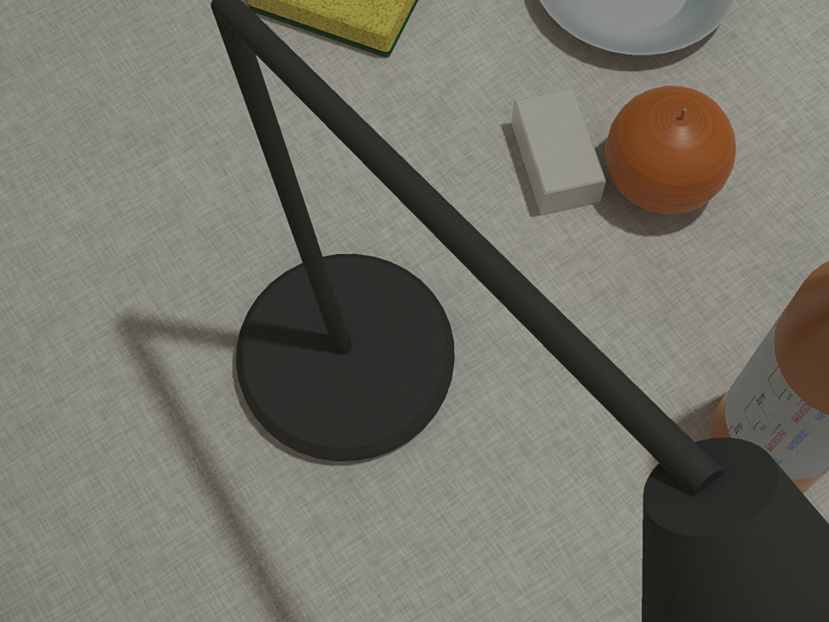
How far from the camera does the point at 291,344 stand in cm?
76.0

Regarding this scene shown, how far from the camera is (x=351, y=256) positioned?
0.786 metres

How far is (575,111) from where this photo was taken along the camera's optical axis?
2.661 ft

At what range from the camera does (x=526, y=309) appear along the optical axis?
1.286ft

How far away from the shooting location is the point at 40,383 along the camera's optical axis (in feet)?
2.527

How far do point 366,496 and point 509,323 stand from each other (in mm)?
148

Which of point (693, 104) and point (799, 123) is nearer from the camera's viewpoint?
point (693, 104)

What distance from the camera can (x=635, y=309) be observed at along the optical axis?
2.580ft

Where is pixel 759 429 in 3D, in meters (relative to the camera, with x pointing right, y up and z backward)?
(0.192, -0.066, -0.666)

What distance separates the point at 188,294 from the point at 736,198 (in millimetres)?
378

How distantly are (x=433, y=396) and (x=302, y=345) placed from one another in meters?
0.090

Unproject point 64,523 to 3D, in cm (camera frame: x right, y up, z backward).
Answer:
(-21.5, -13.0, -73.4)

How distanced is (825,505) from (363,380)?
0.295 m

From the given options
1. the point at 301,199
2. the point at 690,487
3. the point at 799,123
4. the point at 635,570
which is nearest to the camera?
the point at 690,487

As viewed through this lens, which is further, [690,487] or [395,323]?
[395,323]

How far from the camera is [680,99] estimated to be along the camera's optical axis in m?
0.761

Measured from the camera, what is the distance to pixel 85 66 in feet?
2.843

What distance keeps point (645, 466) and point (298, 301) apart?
0.800 ft

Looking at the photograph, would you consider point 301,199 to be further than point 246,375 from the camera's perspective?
No

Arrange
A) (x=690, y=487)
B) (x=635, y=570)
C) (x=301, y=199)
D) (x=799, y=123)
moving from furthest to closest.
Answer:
1. (x=799, y=123)
2. (x=635, y=570)
3. (x=301, y=199)
4. (x=690, y=487)

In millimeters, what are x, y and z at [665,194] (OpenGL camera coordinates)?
(161, 74, -763)

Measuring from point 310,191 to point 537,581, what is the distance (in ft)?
1.000

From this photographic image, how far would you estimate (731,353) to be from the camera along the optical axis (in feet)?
2.538
